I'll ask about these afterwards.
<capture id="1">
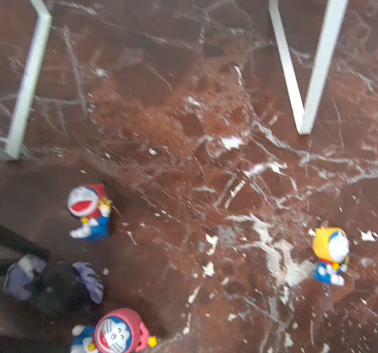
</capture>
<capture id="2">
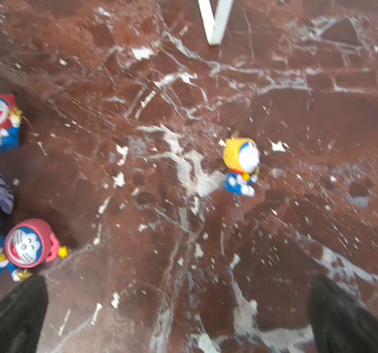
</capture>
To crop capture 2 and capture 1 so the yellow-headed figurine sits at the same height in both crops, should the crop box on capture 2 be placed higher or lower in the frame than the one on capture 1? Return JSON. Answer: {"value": "higher"}
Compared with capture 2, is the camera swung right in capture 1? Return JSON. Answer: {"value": "no"}
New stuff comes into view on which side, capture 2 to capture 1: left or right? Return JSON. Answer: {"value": "left"}
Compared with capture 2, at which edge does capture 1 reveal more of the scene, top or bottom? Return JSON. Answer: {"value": "top"}
